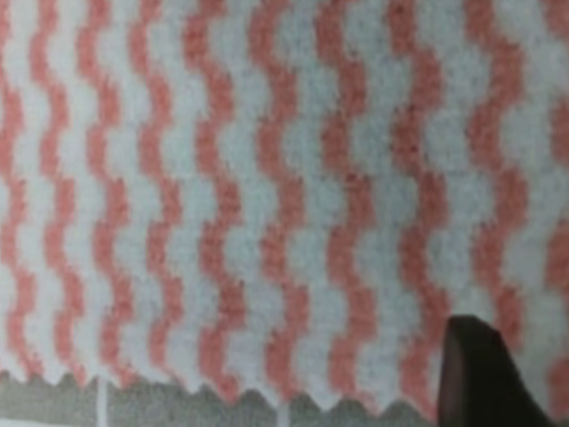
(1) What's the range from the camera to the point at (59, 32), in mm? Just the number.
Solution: 164
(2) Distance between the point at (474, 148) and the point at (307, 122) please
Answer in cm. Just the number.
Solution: 3.4
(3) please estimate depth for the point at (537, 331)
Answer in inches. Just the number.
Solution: 5.0
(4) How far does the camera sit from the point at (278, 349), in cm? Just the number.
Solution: 14.8
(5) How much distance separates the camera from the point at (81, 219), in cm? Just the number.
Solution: 16.5
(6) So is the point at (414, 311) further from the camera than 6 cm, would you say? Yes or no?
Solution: yes
